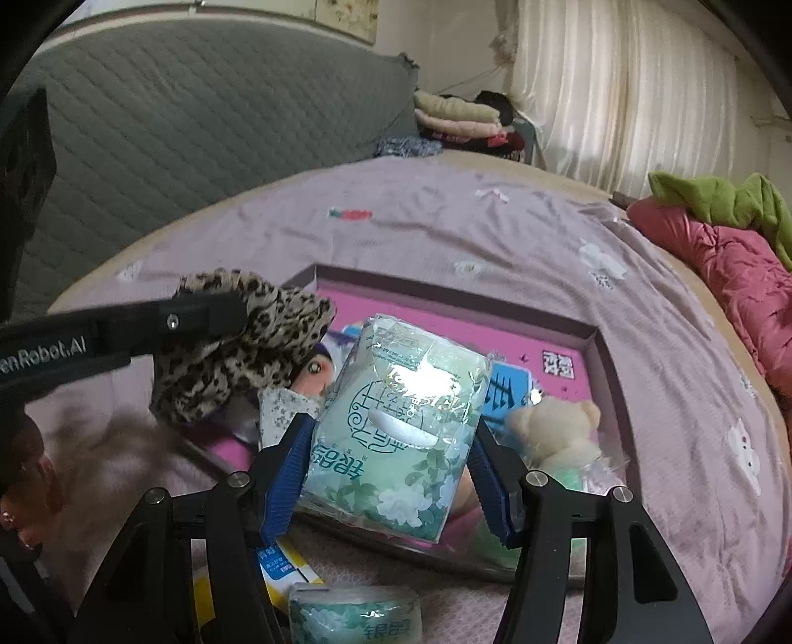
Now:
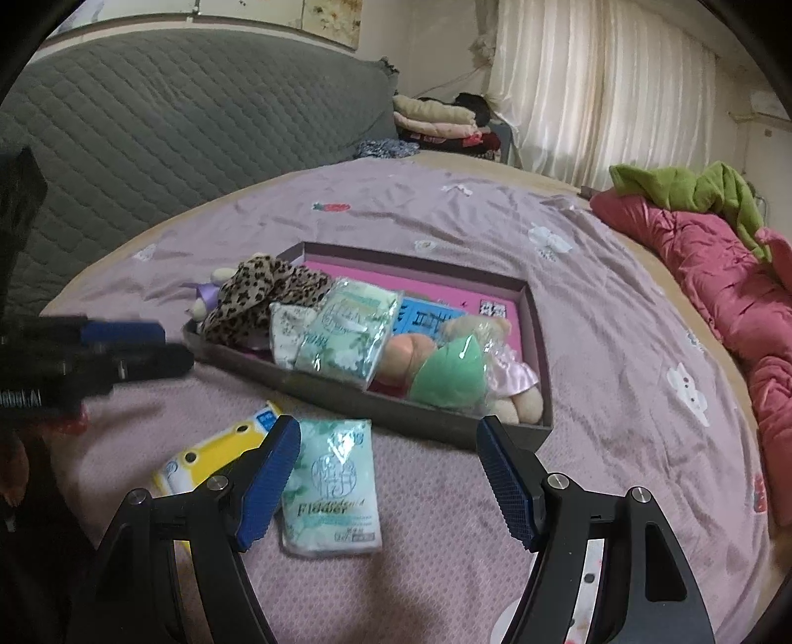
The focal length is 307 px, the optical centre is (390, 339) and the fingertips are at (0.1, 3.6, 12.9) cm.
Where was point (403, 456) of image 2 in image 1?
[457, 609]
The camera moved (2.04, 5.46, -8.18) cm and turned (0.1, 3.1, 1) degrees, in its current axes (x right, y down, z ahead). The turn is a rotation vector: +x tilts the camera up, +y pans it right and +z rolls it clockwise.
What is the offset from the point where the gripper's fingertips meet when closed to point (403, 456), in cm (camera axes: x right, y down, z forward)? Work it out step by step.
In image 1: (457, 609)
Lens distortion: too large to triangulate
Depth ≈ 18.6 cm
Right of the camera ≈ 0.8 cm
Down from the camera ≈ 7.5 cm
From the fingertips = (right, down, depth) - fingertips = (0.8, 7.5, 18.6) - (0.1, 3.6, 12.9) = (0.7, 3.9, 5.7) cm
If I closed now, would that point be between the fingertips? no
